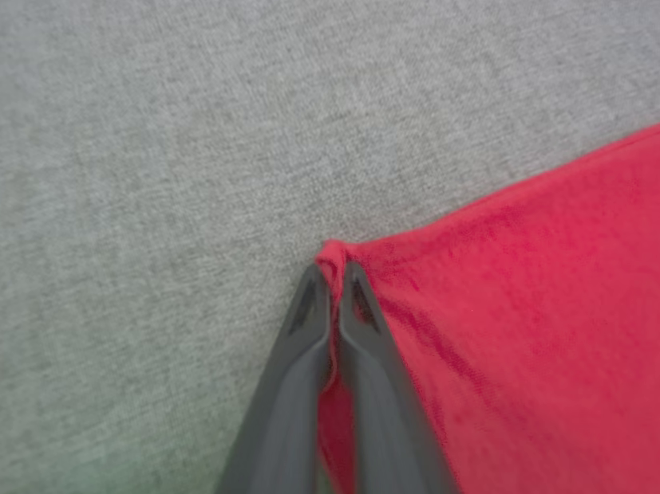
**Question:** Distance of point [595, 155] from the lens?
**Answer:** Approx. 10.1 centimeters.

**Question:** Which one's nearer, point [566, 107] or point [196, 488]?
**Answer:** Point [196, 488].

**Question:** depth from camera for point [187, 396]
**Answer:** Approx. 8.2 centimeters.

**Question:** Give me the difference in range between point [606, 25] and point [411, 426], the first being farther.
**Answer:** Approx. 5.2 centimeters.

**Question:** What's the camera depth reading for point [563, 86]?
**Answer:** Approx. 10.7 centimeters.

